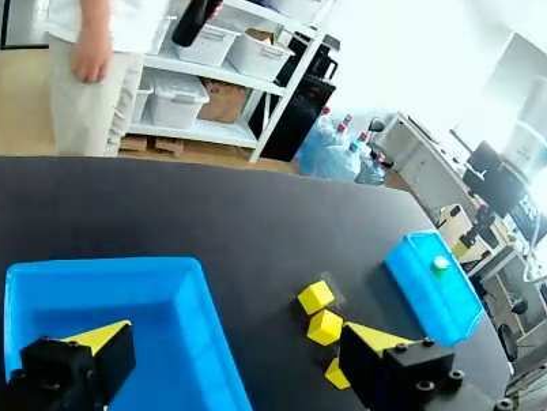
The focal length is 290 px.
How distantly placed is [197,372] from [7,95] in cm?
219.4

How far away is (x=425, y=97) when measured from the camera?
2847 millimetres

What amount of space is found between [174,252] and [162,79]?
1.385 meters

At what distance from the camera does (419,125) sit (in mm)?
2598

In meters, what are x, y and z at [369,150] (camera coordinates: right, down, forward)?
(0.742, -0.424, 2.094)

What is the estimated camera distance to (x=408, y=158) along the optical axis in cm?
313.3

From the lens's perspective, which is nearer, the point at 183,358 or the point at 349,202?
the point at 183,358

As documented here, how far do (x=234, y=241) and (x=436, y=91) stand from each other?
346.7cm

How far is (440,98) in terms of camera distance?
9.486 feet

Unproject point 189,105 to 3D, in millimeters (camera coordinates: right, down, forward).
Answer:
(-435, -544, 1428)

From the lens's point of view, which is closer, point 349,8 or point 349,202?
point 349,202

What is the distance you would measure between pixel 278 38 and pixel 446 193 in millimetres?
2346

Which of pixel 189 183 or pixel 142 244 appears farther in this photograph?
pixel 189 183

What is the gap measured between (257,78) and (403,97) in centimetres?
204.8

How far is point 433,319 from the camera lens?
0.423 m

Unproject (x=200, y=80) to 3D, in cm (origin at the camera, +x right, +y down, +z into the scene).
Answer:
(-41.5, -75.3, 156.4)

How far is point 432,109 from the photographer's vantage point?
2987mm

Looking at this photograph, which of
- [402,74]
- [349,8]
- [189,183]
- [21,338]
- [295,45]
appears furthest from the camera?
[402,74]

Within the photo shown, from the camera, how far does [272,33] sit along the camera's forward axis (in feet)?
4.632

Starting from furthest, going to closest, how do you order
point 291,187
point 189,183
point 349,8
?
point 349,8 → point 291,187 → point 189,183

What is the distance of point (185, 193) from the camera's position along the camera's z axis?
39.6 centimetres

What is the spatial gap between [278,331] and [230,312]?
62mm

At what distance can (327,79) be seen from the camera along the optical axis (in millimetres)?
1709
